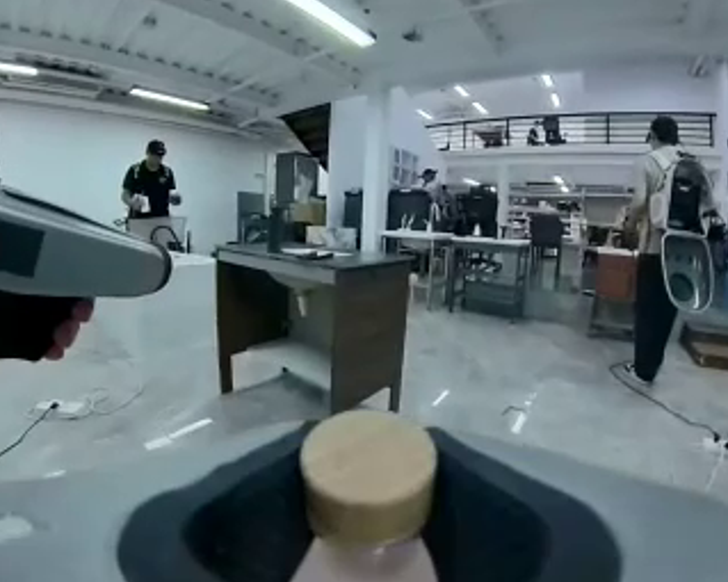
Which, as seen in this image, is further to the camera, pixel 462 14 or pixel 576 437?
pixel 462 14

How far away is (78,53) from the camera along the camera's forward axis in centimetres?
269.5

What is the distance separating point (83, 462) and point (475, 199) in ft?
14.830

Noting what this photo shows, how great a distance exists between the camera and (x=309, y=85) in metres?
4.444

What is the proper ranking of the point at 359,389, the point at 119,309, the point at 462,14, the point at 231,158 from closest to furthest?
1. the point at 359,389
2. the point at 119,309
3. the point at 462,14
4. the point at 231,158

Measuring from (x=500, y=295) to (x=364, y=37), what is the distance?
2.825 metres

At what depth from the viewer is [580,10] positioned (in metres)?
2.124

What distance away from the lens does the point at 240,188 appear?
19.937 feet

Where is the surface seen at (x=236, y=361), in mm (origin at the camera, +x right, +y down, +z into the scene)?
(-793, 449, 2069)

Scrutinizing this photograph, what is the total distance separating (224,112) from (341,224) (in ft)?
9.292

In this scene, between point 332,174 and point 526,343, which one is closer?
point 526,343

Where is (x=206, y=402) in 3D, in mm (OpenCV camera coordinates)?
(-763, 555, 1574)

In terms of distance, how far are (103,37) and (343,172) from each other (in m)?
3.523

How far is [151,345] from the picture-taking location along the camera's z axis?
2015 mm

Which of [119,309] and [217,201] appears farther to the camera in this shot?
[217,201]

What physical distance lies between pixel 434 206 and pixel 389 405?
8.868ft

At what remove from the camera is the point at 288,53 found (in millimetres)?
3134

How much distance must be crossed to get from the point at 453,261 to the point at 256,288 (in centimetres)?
242.9

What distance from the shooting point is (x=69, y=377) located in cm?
154.0

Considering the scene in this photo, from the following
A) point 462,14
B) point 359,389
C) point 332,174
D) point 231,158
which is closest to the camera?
point 359,389

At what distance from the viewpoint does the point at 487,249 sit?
3.314 metres

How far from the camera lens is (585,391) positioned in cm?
180.2

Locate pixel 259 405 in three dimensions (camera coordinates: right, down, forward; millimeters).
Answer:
(-509, 563, 1620)
